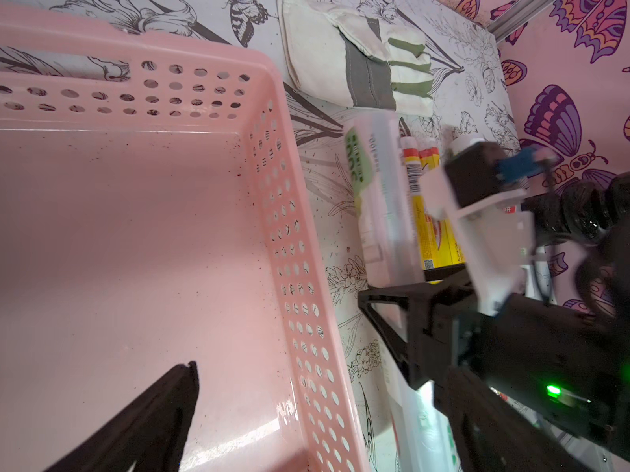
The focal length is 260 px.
the point at (403,419) camera range - 8 inches
depth of the point at (40,125) - 7 inches
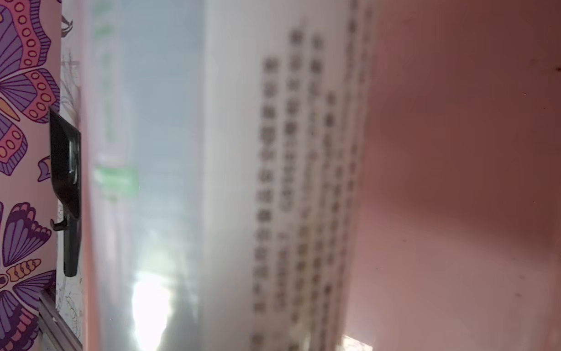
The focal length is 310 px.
the point at (505,122) camera range - 6 inches
depth of the point at (9,332) - 18 inches
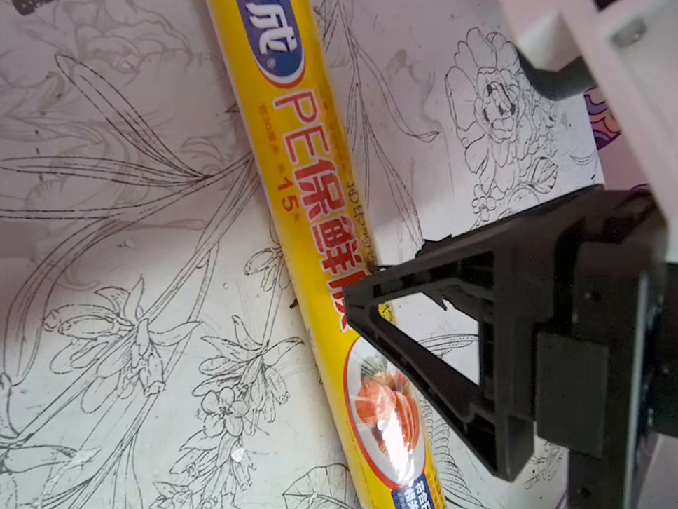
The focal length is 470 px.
the point at (450,195) camera range - 11 inches
depth of the point at (281,402) - 8 inches
